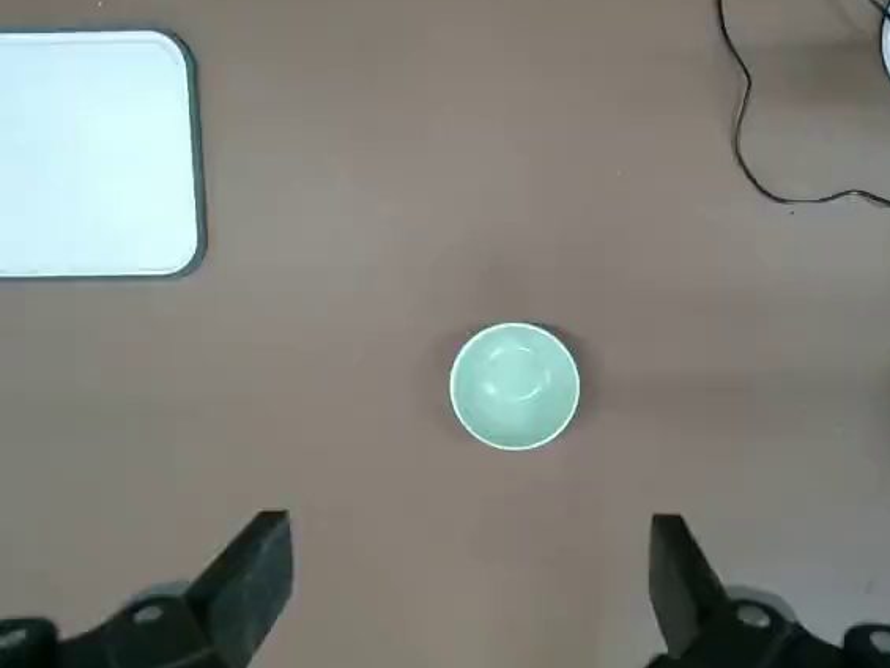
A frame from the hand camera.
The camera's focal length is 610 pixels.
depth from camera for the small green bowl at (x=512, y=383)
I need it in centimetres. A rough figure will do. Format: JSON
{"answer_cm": 61}
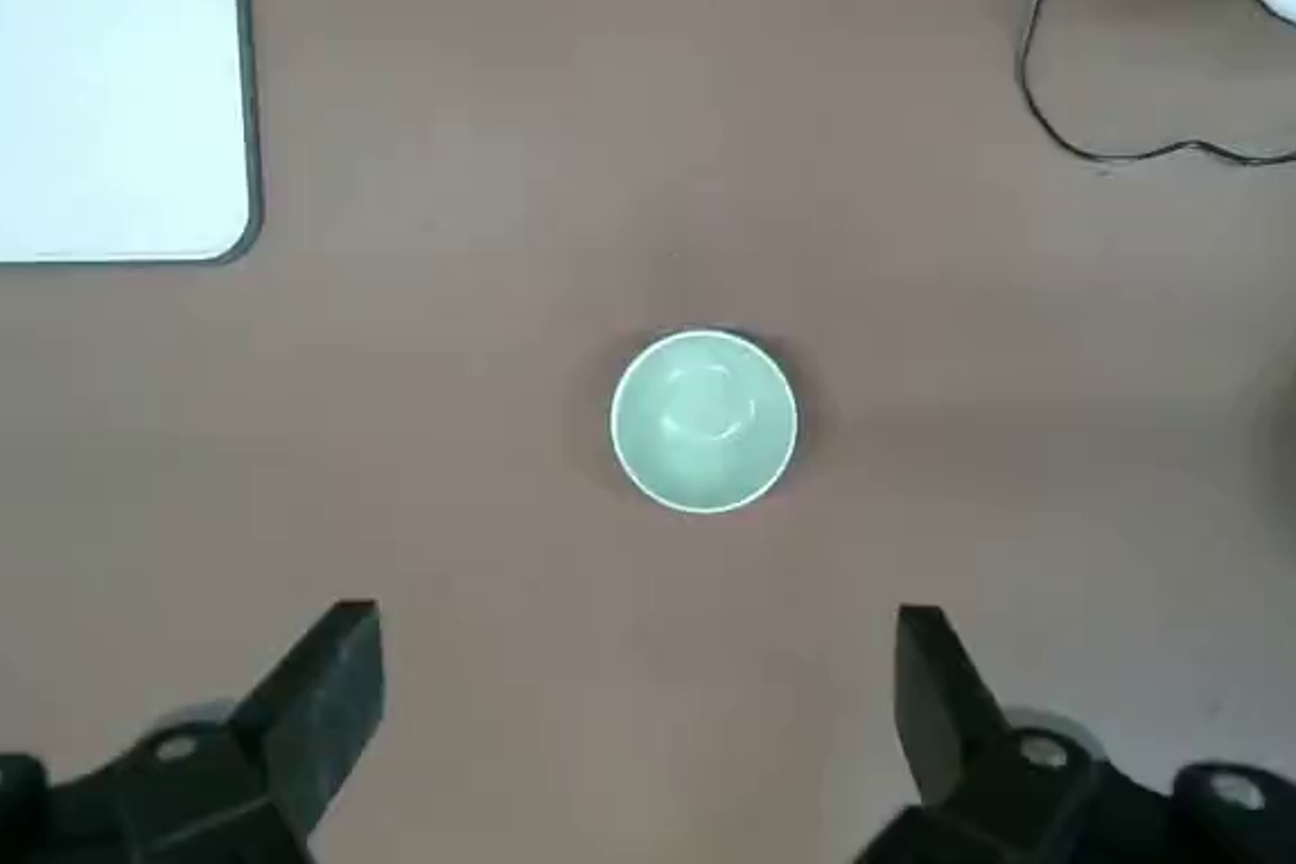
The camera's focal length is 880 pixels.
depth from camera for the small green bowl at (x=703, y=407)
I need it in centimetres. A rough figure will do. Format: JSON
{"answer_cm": 61}
